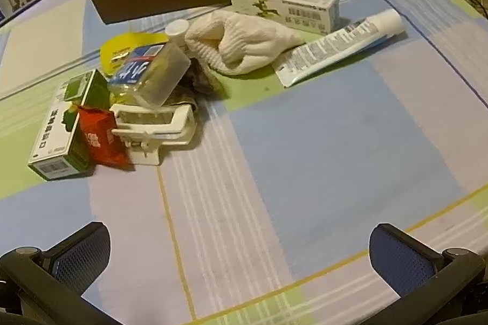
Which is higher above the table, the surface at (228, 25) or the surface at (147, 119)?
The surface at (228, 25)
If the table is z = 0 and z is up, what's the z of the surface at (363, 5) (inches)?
0.0 inches
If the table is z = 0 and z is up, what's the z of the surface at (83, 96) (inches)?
1.4 inches
